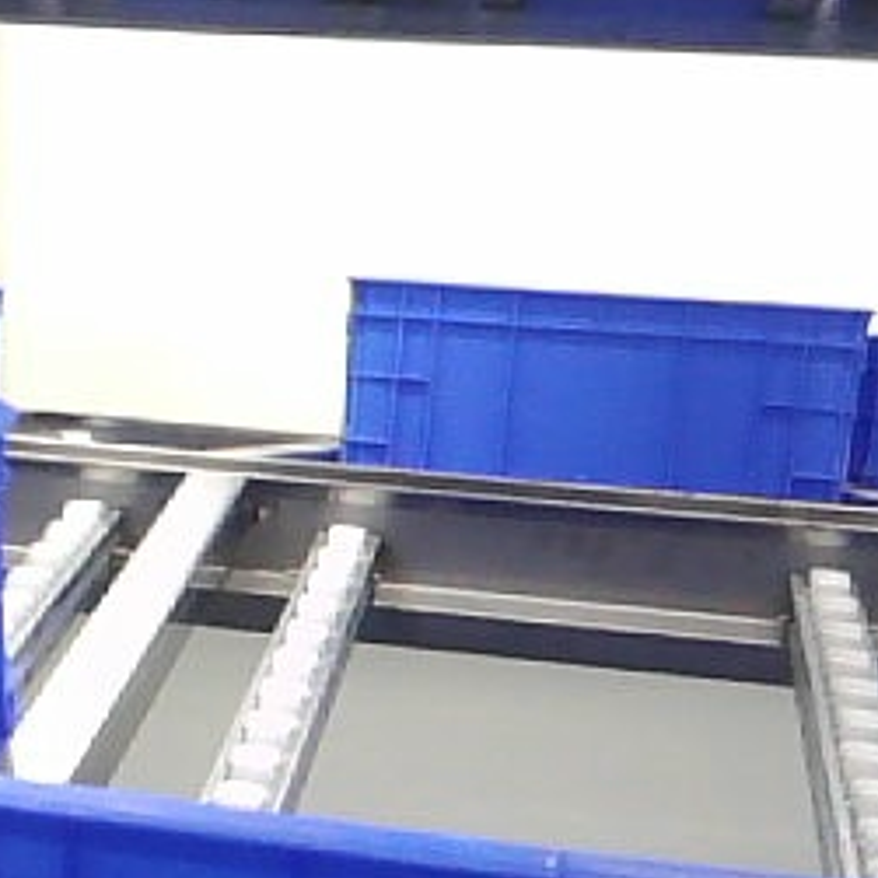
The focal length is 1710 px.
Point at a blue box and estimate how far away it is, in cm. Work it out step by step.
Location: (592, 390)
Opposite edges: (351, 374), (854, 406)
Size in the image = √((854 - 351)² + (406 - 374)²) = 504 px
True size ≈ 34.9 cm
Distance = focal length × true size / size in the image = 1710 × 34.9 / 504 = 118.4 cm
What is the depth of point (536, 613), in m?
1.051
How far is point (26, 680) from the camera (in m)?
0.894
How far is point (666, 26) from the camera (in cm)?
179.4
